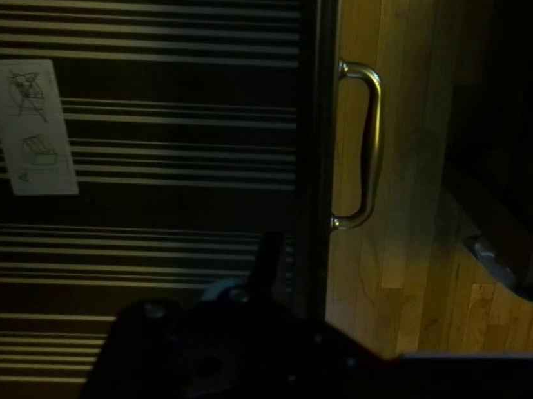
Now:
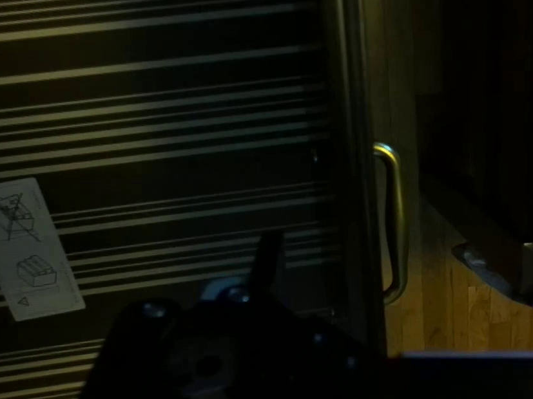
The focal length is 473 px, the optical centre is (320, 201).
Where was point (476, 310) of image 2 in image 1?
[477, 308]
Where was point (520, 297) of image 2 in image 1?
[523, 291]
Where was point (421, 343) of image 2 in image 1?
[416, 331]
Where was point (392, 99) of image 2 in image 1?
[430, 84]
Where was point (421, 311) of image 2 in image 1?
[422, 299]
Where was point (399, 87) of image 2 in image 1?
[440, 74]
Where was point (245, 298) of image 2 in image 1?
on the gripper
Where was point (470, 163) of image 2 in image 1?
[497, 157]
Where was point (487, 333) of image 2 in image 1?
[483, 332]
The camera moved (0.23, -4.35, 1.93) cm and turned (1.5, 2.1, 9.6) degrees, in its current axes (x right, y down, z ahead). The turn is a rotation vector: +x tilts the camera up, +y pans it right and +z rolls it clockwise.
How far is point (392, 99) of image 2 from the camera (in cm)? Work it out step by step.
In image 1: (430, 84)
Lens distortion: small
With the camera's turn undone = (430, 84) rotated by (-1.5, -2.1, -9.6) degrees = (392, 83)
Shift in y = 83 − 99 = -16 px
Pixels from centre = 83 − 201 = -118 px
Depth = (focal length × move down − pixels from centre × move ahead) / shift = (473 × (-4.35) − (-118) × 1.93) / (-16) = (-2057.55 − (-227.74)) / (-16) = -1829.81 / (-16) = 114.4 cm
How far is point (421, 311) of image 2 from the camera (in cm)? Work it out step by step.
In image 1: (422, 299)
Lens distortion: small
With the camera's turn undone = (422, 299) rotated by (-1.5, -2.1, -9.6) degrees = (420, 294)
Shift in y = 294 − 311 = -17 px
Pixels from centre = 294 − 201 = 93 px
Depth = (focal length × move down − pixels from centre × move ahead) / shift = (473 × (-4.35) − 93 × 1.93) / (-17) = (-2057.55 − 179.49) / (-17) = -2237.04 / (-17) = 131.6 cm
